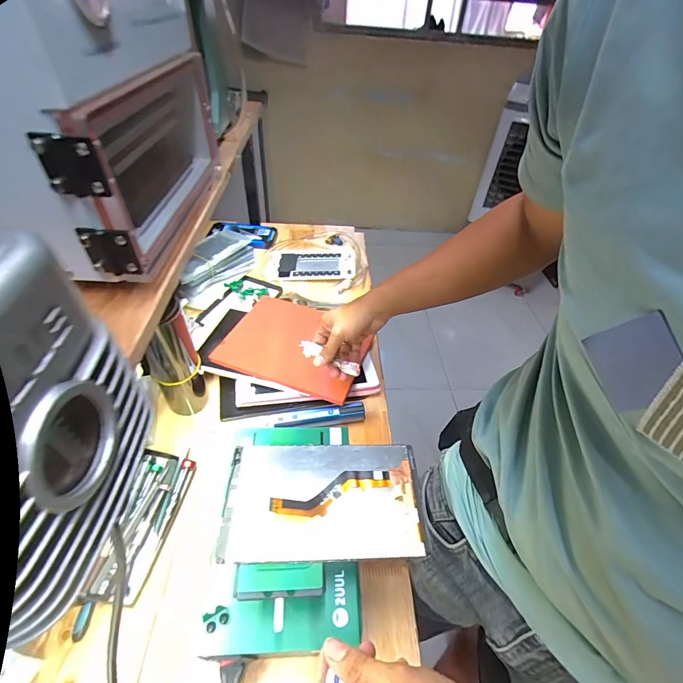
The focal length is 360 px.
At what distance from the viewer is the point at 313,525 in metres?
0.36

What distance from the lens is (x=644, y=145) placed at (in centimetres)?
15.7

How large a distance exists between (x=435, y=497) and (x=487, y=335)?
1.16 meters

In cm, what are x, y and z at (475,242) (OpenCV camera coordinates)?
(15.3, -11.4, 41.6)

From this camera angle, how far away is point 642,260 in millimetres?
162

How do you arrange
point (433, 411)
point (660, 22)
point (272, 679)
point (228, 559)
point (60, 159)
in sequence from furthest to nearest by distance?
1. point (433, 411)
2. point (272, 679)
3. point (228, 559)
4. point (60, 159)
5. point (660, 22)

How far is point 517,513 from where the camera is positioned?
0.974ft

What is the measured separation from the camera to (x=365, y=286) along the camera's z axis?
2.713ft

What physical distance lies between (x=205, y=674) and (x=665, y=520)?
0.41m

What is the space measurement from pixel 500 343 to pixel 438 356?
25.6 centimetres

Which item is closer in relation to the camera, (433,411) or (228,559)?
(228,559)

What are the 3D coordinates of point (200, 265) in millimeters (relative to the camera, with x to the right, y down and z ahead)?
(-286, -154, 736)

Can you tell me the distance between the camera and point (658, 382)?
16.5 centimetres

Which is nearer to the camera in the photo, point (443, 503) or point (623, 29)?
point (623, 29)

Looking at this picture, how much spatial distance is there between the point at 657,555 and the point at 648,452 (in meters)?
0.06

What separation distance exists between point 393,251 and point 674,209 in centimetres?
195.8

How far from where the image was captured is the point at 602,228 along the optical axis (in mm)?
179

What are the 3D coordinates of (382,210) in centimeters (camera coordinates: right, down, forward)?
(23.5, -75.8, 210.0)

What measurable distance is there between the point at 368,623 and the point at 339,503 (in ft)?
0.57

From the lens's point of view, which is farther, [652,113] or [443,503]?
[443,503]

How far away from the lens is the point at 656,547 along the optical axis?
0.20 meters

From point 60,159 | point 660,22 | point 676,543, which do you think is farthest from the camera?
point 60,159

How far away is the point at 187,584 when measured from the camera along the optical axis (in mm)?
406
